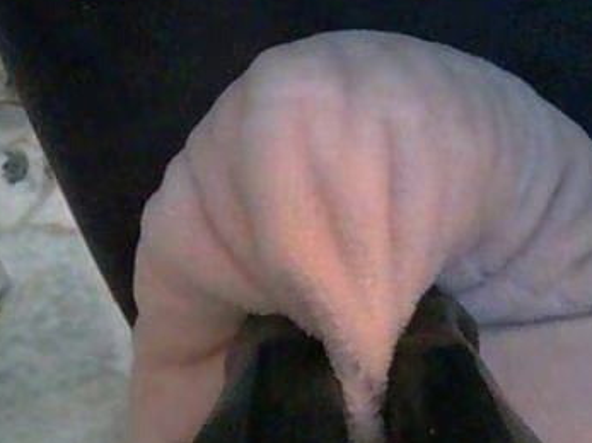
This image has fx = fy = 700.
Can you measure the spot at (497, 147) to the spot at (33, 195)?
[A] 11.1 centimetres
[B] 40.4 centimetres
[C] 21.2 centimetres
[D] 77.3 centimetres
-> D
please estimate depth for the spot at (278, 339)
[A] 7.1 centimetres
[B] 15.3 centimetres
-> A
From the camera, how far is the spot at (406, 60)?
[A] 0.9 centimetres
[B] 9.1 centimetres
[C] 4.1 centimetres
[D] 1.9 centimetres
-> B
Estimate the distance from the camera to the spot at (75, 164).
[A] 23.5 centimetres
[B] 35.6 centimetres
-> A
